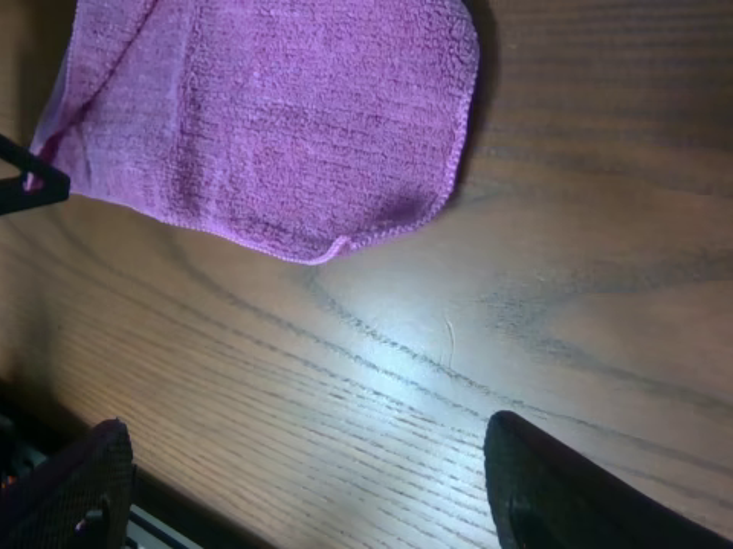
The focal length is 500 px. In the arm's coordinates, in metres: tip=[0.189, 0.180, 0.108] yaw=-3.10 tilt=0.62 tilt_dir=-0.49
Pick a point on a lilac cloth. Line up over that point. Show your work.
Lilac cloth: at (257, 116)
Going straight down, the gripper lands at: (460, 327)
Error right in the image ≈ -0.097 m
Error up in the image ≈ 0.089 m
Image right, in the arm's axes = (cos(yaw), sin(yaw)) = (cos(-3.10), sin(-3.10)) = (-0.999, -0.042)
Image up, in the arm's axes = (-sin(yaw), cos(yaw)) = (0.042, -0.999)
Move = error right · image right + error up · image up = -0.097 · (-0.999, -0.042) + 0.089 · (0.042, -0.999) = (0.101, -0.085) m
Target = tip + move = (0.189, 0.180) + (0.101, -0.085) = (0.290, 0.095) m
Distance to move = √(0.101² + (-0.085)²) = 0.132 m
Already lined up (within 0.02 m)? 0.132 ≥ 0.02, so no
